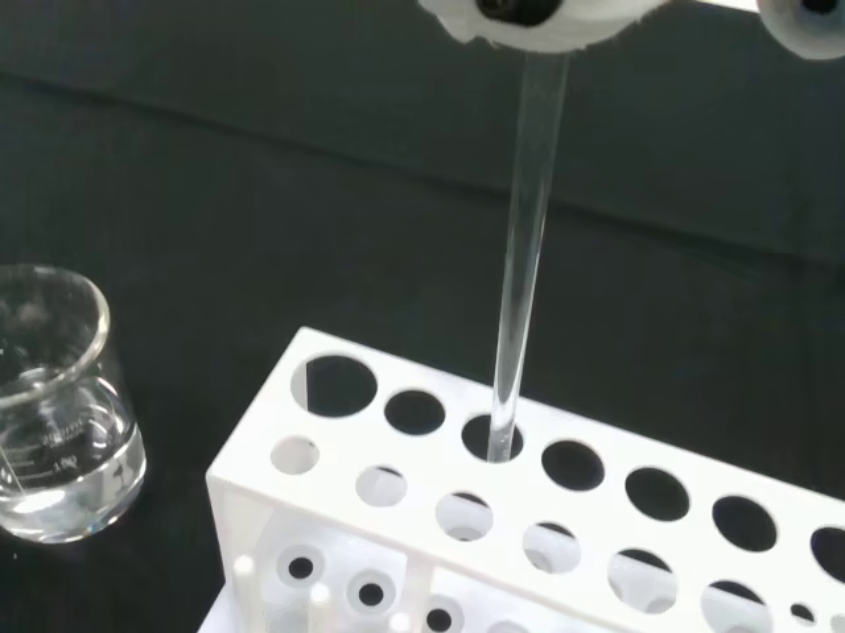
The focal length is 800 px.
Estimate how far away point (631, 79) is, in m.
0.63
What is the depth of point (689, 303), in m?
0.46
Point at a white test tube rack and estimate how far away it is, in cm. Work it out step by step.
Pixel: (436, 529)
Opposite edges: (206, 480), (778, 480)
Apparent size = 778 - 206 = 572 px
Real size ≈ 19.5 cm
Depth = focal length · real size / apparent size = 800 · 19.5 / 572 = 27.3 cm
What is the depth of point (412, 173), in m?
0.53
